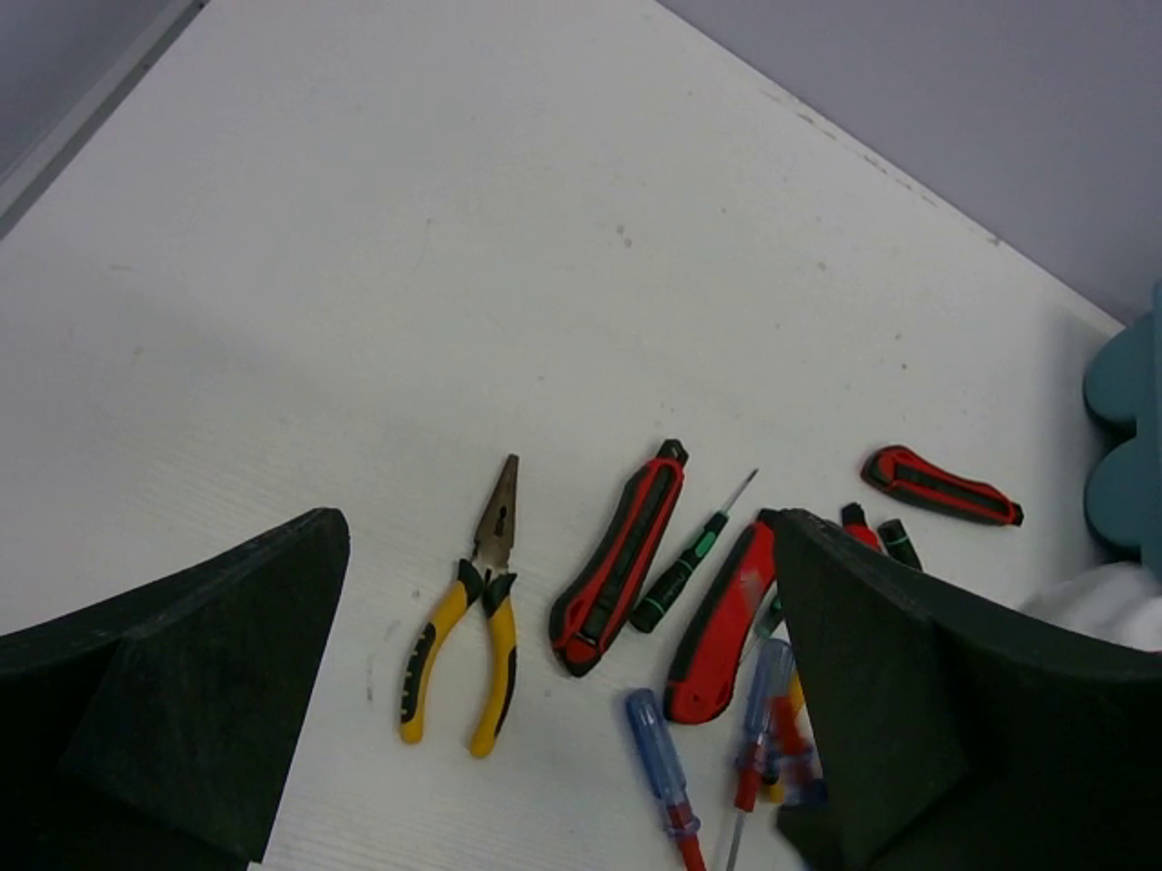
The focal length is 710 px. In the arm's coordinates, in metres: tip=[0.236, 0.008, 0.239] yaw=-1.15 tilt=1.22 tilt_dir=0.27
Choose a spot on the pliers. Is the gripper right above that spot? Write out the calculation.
Pliers: pixel (485, 579)
Where the gripper would land: (395, 611)
Offset right in the picture ≈ 0.045 m
Offset up in the picture ≈ 0.018 m
Picture right, in the arm's axes = (cos(yaw), sin(yaw)) = (cos(-1.15), sin(-1.15)) = (0.408, -0.913)
Picture up, in the arm's axes = (-sin(yaw), cos(yaw)) = (0.913, 0.408)
Move = offset right × picture right + offset up × picture up = 0.045 × (0.408, -0.913) + 0.018 × (0.913, 0.408) = (0.035, -0.034) m
New position = tip + move = (0.236, 0.008) + (0.035, -0.034) = (0.271, -0.026) m
Distance to move = √(0.035² + (-0.034)²) = 0.049 m
Lined up (within 0.02 m)? 0.049 ≥ 0.02, so no
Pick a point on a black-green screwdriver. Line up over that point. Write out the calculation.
Black-green screwdriver: pixel (667, 588)
Where the gripper would land: (395, 611)
Offset right in the picture ≈ 0.157 m
Offset up in the picture ≈ 0.017 m
Picture right, in the arm's axes = (cos(yaw), sin(yaw)) = (cos(-1.15), sin(-1.15)) = (0.408, -0.913)
Picture up, in the arm's axes = (-sin(yaw), cos(yaw)) = (0.913, 0.408)
Move = offset right × picture right + offset up × picture up = 0.157 × (0.408, -0.913) + 0.017 × (0.913, 0.408) = (0.080, -0.136) m
New position = tip + move = (0.236, 0.008) + (0.080, -0.136) = (0.316, -0.128) m
Distance to move = √(0.080² + (-0.136)²) = 0.158 m
Lined up before moving (within 0.02 m)? 0.158 ≥ 0.02, so no
